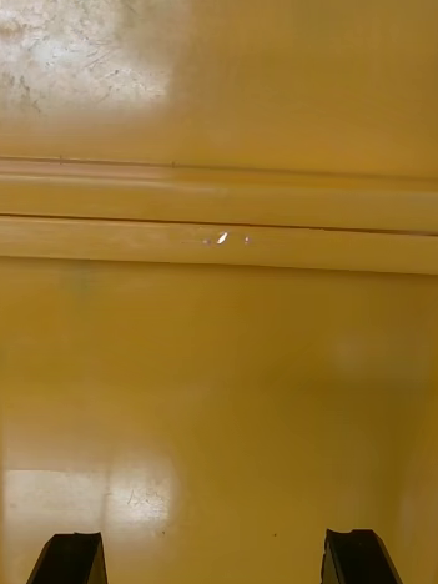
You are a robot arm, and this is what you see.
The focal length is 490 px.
Report the depth value at the point at (92, 457). Measure in centimetres. A rough figure will do. Just the number.
Answer:
28
What is the direct line distance between the point at (192, 162) and the yellow bin at (231, 403)? Measure in centimetres. A rough figure will do. Just the number.
Answer:
13
Next, the distance between the point at (150, 308) and the point at (351, 171). Measure in centimetres. A rough figure will do. Just the number.
Answer:
12
